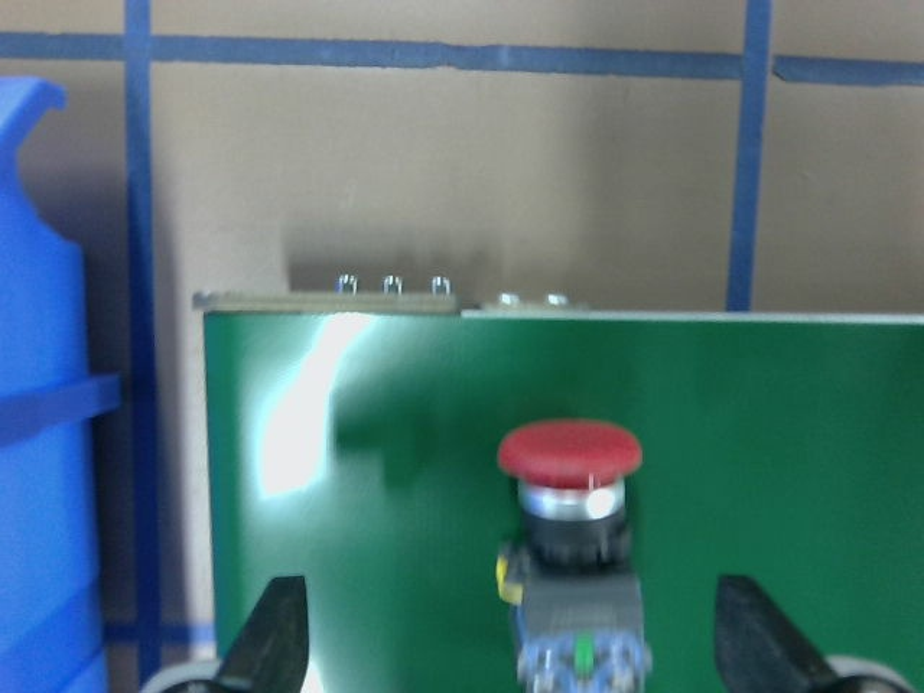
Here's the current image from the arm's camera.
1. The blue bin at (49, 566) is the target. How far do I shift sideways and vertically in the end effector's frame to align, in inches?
Left by 6.5 inches; down by 1.2 inches
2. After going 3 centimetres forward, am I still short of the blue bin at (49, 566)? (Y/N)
Y
